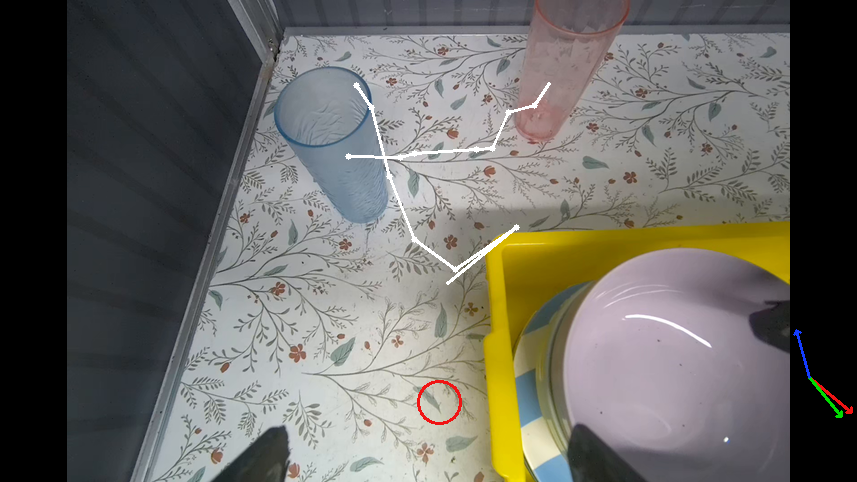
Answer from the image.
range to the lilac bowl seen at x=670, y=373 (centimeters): 22.0
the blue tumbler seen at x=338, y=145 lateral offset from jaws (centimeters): left by 6.7
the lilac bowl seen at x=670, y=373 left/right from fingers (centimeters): right by 17.9
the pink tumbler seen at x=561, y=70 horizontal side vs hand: right
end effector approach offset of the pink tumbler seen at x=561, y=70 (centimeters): 29.0
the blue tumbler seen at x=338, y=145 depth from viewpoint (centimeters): 24.5
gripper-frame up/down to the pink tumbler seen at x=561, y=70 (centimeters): up by 11.8
